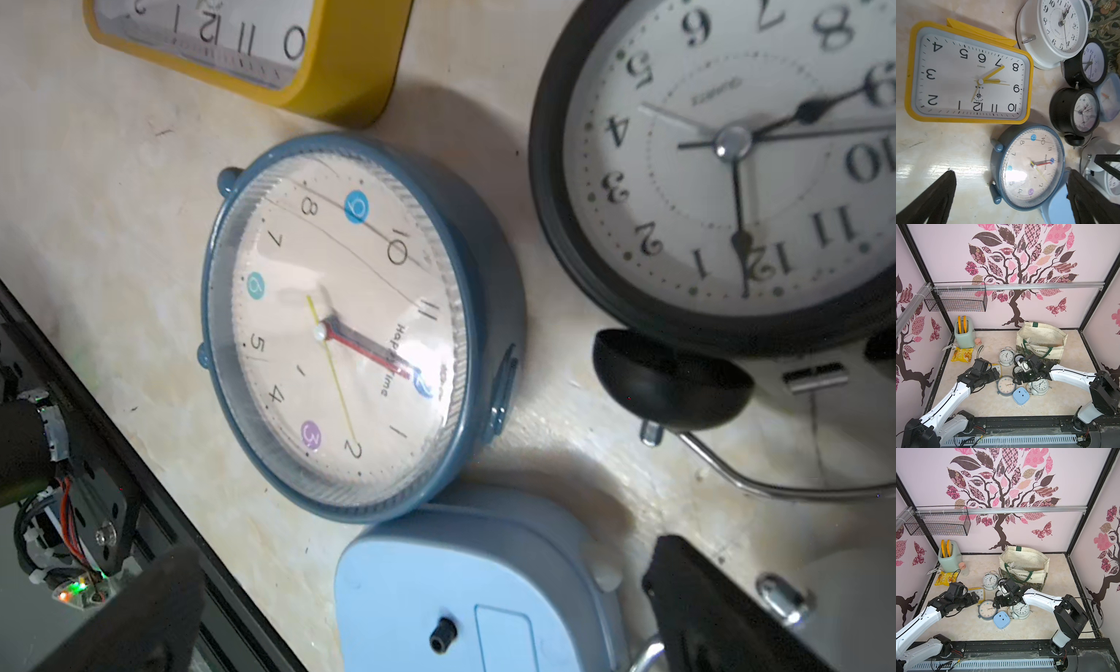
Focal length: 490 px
From where the picture was taken, the light blue clock at pixel (472, 628) is about 152mm away.
In the real scene, the surface at (816, 177) and the light blue clock at pixel (472, 628) are separated by 138mm, point to point.
Seen from the camera, the surface at (125, 644) lies at a depth of 75mm.
The distance from the camera to the surface at (423, 455) comes out to 158mm.
Of the surface at (587, 318) and the surface at (149, 390), the one nearer the lens is the surface at (587, 318).
Seen from the camera, the surface at (724, 554) lies at a depth of 153mm.
